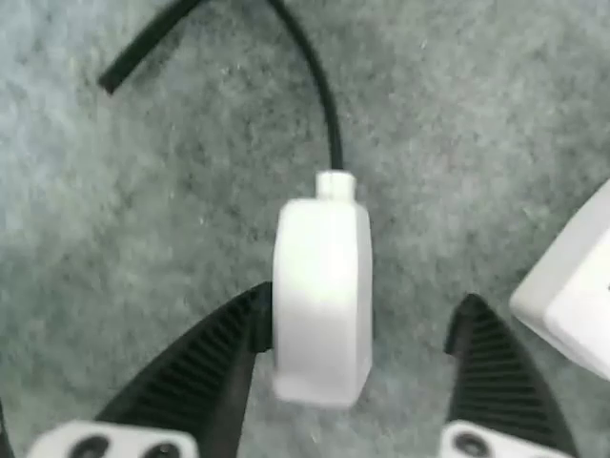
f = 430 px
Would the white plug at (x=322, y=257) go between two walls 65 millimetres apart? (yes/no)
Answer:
Yes.
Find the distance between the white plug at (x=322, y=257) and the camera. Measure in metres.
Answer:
Depth: 0.11 metres.
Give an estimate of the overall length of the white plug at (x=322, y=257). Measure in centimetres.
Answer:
It measures roughly 6 centimetres.
